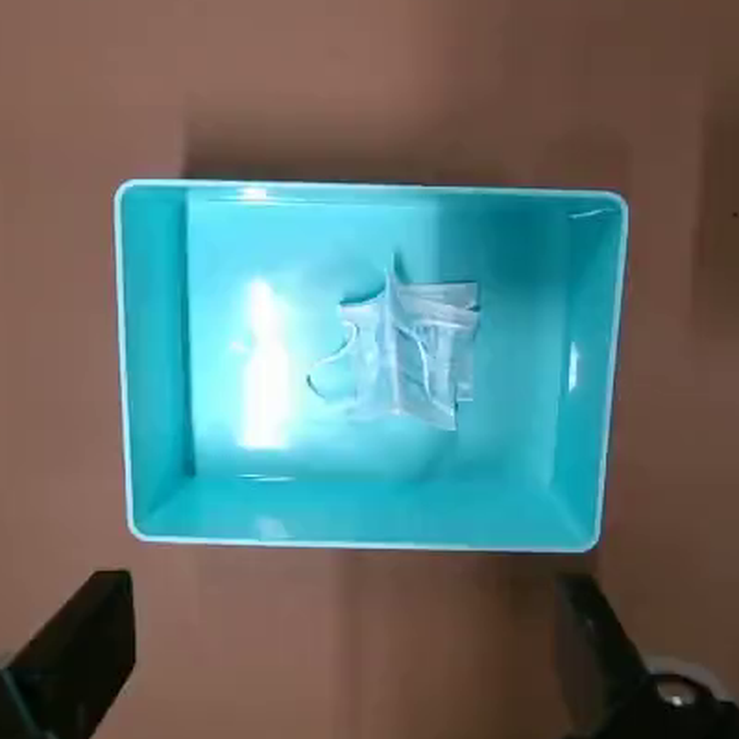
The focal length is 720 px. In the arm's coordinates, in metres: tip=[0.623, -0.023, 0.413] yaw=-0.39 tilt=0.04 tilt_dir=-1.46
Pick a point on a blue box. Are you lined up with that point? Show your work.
Blue box: at (239, 272)
Spot straight below the gripper: (376, 337)
Gap right in the image ≈ -0.104 m
Gap up in the image ≈ 0.049 m
Image right, in the arm's axes = (cos(yaw), sin(yaw)) = (cos(-0.39), sin(-0.39)) = (0.925, -0.380)
Image up, in the arm's axes = (-sin(yaw), cos(yaw)) = (0.380, 0.925)
Move = gap right * image right + gap up * image up = -0.104 * (0.925, -0.380) + 0.049 * (0.380, 0.925) = (-0.078, 0.085) m
New position = tip + move = (0.623, -0.023) + (-0.078, 0.085) = (0.545, 0.062) m
Distance to move = sqrt((-0.078)^2 + 0.085^2) = 0.115 m
Lined up (within 0.02 m)? 0.115 >= 0.02, so no
